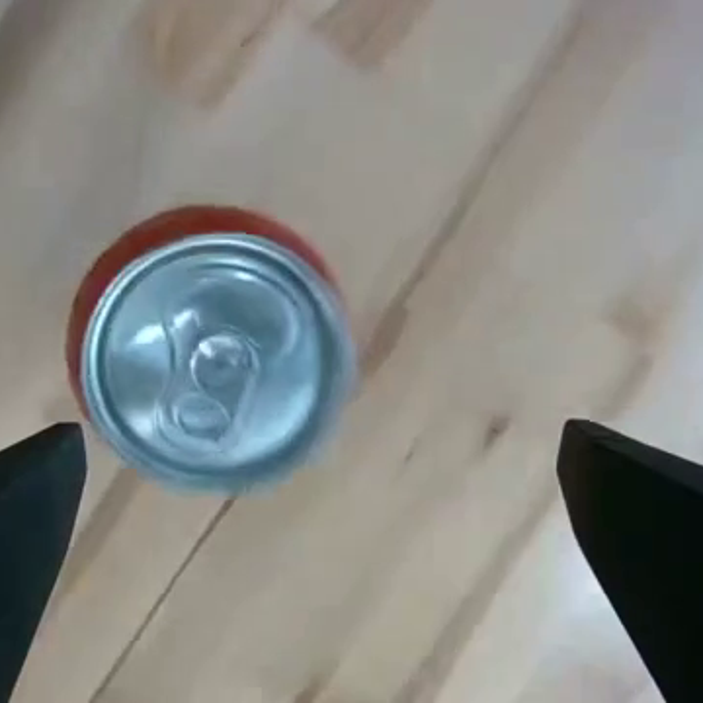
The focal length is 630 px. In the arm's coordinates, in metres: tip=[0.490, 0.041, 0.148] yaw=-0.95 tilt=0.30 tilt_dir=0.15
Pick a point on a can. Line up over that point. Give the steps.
Can: at (209, 350)
Spot straight below the gripper: (302, 430)
Gap right in the picture ≈ -0.019 m
Gap up in the picture ≈ 0.018 m
Picture right, in the arm's axes = (cos(yaw), sin(yaw)) = (cos(-0.95), sin(-0.95)) = (0.582, -0.813)
Picture up, in the arm's axes = (-sin(yaw), cos(yaw)) = (0.813, 0.582)
Move = gap right × picture right + gap up × picture up = -0.019 × (0.582, -0.813) + 0.018 × (0.813, 0.582) = (0.004, 0.026) m
Goal = tip + move = (0.490, 0.041) + (0.004, 0.026) = (0.494, 0.067) m
Length of the move = √(0.004² + 0.026²) = 0.026 m
Already lined up (within 0.02 m)? 0.026 ≥ 0.02, so no
